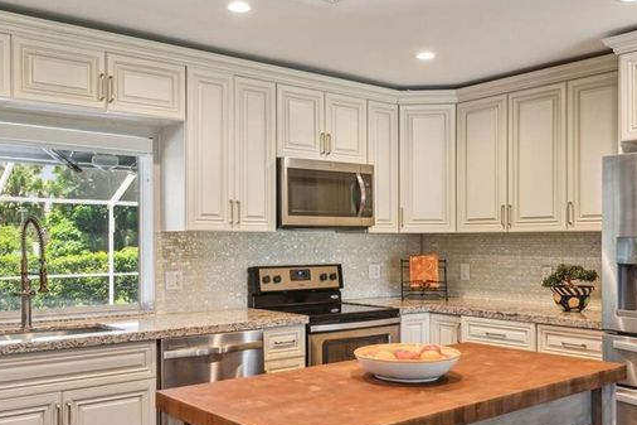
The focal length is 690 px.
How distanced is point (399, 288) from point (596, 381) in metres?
2.98

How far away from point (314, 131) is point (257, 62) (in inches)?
22.6

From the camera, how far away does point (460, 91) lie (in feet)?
16.2

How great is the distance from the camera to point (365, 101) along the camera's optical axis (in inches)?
188

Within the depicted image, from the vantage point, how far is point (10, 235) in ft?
11.9

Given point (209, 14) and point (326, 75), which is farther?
point (326, 75)

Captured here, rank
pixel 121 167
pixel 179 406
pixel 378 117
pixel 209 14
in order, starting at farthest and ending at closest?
1. pixel 378 117
2. pixel 121 167
3. pixel 209 14
4. pixel 179 406

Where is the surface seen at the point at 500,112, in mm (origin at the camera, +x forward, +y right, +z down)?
(4694, 1216, -661)

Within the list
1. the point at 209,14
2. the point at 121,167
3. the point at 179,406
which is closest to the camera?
the point at 179,406

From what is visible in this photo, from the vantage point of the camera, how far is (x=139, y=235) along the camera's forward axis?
4083mm

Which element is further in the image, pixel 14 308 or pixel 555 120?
pixel 555 120

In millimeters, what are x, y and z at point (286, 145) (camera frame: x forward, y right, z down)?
(4326, -204, -411)

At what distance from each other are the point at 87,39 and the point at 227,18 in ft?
2.34

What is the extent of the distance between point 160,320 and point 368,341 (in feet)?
4.22

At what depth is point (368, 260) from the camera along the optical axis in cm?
515

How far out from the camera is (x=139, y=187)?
4099mm

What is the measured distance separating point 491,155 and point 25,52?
2.96 metres

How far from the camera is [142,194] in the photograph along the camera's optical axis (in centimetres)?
409

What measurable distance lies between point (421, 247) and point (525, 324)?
4.96ft

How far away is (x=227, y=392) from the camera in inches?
80.9

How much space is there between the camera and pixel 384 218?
4.81 m

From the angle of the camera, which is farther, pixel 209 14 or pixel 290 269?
pixel 290 269

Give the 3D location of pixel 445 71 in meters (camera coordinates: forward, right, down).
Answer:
(4.58, 0.82, -0.92)
